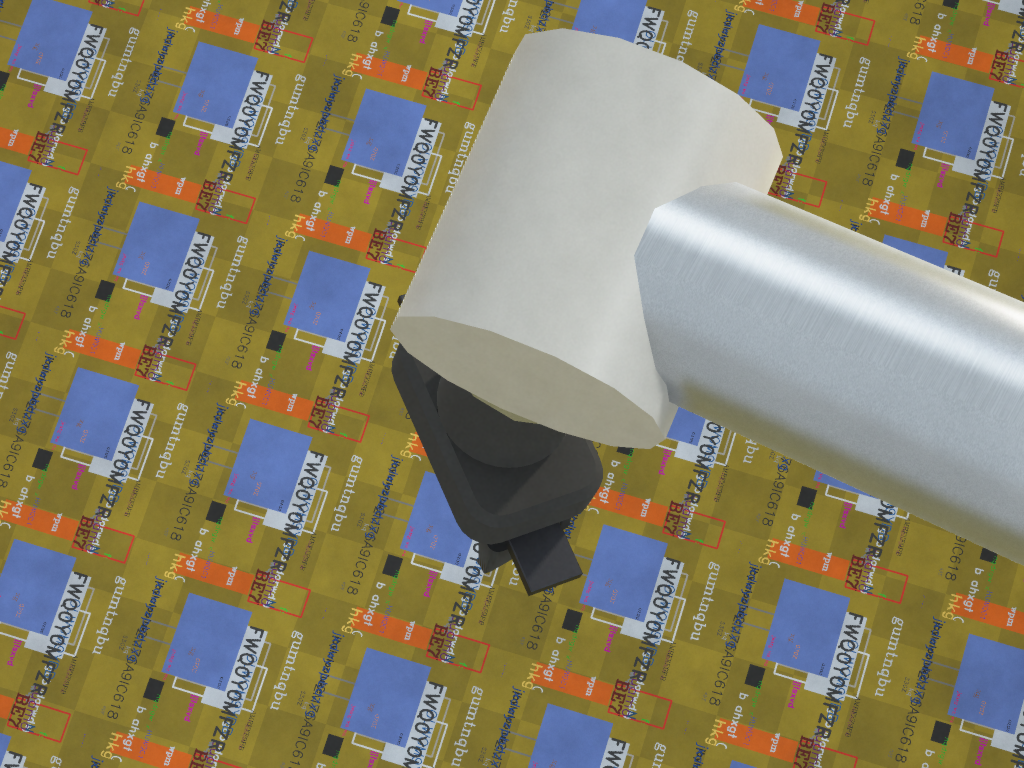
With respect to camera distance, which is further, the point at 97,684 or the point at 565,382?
the point at 97,684

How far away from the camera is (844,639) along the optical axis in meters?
2.027

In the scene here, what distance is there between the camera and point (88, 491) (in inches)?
82.03

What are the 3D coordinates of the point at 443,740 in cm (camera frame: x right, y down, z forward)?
(-5.5, 28.7, 201.7)

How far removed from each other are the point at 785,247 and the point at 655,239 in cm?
4.1

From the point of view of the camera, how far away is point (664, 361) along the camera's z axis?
78.7 centimetres

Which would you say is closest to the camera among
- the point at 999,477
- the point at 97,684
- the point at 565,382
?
the point at 999,477

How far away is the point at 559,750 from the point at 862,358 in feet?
4.252

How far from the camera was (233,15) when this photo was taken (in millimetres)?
2192

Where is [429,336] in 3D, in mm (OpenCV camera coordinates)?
(-27, -15, 812)

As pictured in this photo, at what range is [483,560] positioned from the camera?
3.316 feet

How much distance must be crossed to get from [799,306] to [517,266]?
0.290 ft

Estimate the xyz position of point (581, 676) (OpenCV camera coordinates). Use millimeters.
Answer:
(56, 237, 2027)

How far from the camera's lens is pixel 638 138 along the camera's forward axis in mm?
789

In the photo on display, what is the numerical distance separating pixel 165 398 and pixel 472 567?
0.974 ft

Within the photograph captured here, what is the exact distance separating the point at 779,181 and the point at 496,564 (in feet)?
3.834

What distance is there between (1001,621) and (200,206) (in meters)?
0.756

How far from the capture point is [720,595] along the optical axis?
6.693 feet

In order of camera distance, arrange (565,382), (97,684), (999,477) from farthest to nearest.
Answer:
(97,684)
(565,382)
(999,477)

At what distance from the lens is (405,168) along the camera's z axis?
2.148m

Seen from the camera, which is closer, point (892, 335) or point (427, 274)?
point (892, 335)

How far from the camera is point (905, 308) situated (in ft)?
2.482

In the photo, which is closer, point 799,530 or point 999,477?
point 999,477
